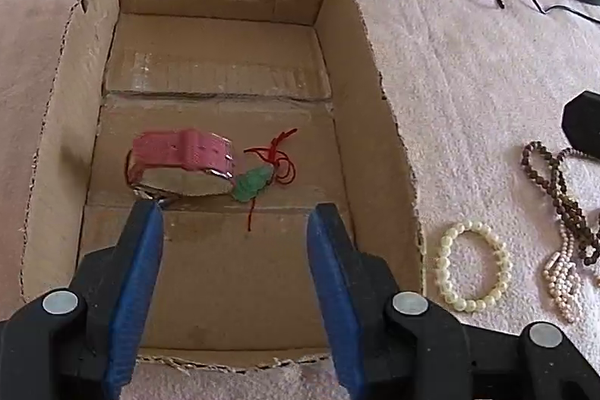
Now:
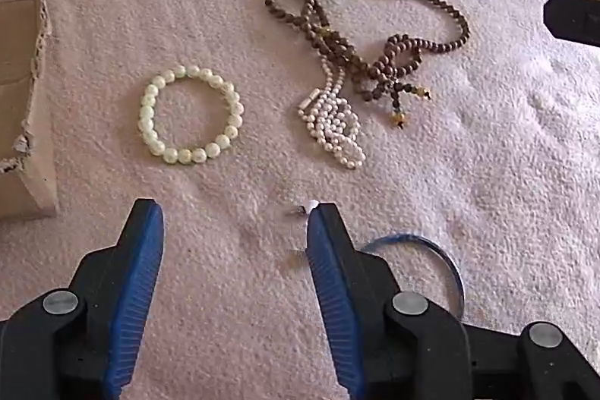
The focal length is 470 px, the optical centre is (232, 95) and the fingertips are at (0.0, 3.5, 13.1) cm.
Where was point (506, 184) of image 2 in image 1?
out of view
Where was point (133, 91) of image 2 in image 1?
[429, 238]
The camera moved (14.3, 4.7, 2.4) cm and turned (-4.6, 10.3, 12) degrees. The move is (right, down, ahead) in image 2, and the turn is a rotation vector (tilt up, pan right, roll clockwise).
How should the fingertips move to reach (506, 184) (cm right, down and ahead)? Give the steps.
In image 1: out of view, so can't triangulate
Estimated depth ≈ 25.8 cm
Right of the camera ≈ 17.5 cm
Down from the camera ≈ 5.6 cm
From the fingertips = (right, down, depth) − fingertips = (17.5, 5.6, 25.8) − (0.0, 3.5, 13.1) = (17.5, 2.1, 12.7) cm
Is that point where the fingertips would close? no
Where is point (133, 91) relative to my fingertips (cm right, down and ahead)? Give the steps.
In image 1: (429, 238)
Lens distortion: too large to triangulate
Estimated depth ≈ 26.4 cm
Right of the camera = (x − centre x) × depth / focal length = (133 − 232) × 26.4 / 470 = -5.6 cm
Down from the camera = (y − centre y) × depth / focal length = (91 − 95) × 26.4 / 470 = -0.2 cm
From the fingertips = (right, down, depth) − fingertips = (-5.6, -0.2, 26.4) − (0.0, 3.5, 13.1) = (-5.6, -3.7, 13.3) cm
Is that point where the fingertips would close? no
